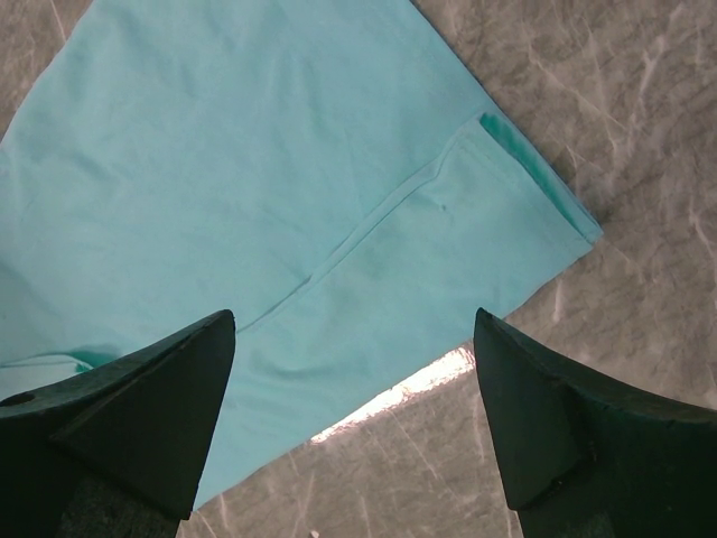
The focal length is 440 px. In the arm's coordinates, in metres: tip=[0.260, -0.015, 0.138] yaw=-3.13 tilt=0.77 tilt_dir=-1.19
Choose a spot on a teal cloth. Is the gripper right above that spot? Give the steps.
Teal cloth: at (297, 165)
Spot straight below the gripper: (432, 264)
Error right in the picture ≈ -0.090 m
Error up in the picture ≈ 0.061 m
Picture right, in the arm's axes = (cos(yaw), sin(yaw)) = (cos(-3.13), sin(-3.13)) = (-1.000, -0.012)
Picture up, in the arm's axes = (-sin(yaw), cos(yaw)) = (0.012, -1.000)
Move = error right × picture right + error up × picture up = -0.090 × (-1.000, -0.012) + 0.061 × (0.012, -1.000) = (0.091, -0.060) m
Goal = tip + move = (0.260, -0.015) + (0.091, -0.060) = (0.351, -0.075) m
Distance to move = √(0.091² + (-0.060)²) = 0.109 m
Lined up (within 0.02 m)? 0.109 ≥ 0.02, so no
